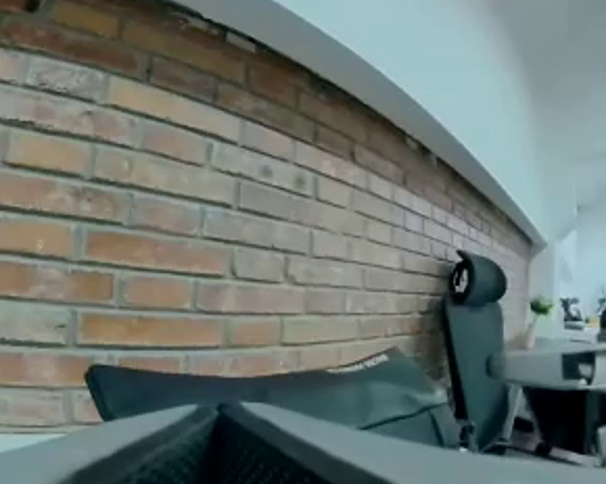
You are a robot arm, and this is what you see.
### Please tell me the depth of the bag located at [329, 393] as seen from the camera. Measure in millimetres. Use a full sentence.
The estimated depth of the bag located at [329, 393] from the camera is 217 mm.

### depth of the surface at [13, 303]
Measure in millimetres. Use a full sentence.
The surface at [13, 303] is at a depth of 284 mm.

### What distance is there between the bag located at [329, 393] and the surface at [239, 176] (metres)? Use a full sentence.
The bag located at [329, 393] and the surface at [239, 176] sit about 0.41 m from each other.

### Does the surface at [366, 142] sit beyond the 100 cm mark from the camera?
no

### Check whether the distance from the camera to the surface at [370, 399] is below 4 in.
no

